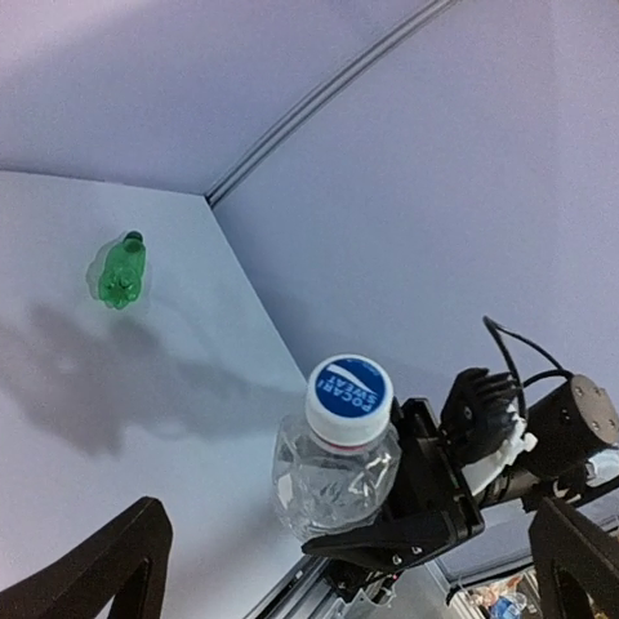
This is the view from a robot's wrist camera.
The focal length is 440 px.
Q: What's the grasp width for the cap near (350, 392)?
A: 2.8 cm
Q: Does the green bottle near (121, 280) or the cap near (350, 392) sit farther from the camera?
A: The green bottle
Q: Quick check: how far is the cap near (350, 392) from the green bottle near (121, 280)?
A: 49.2 cm
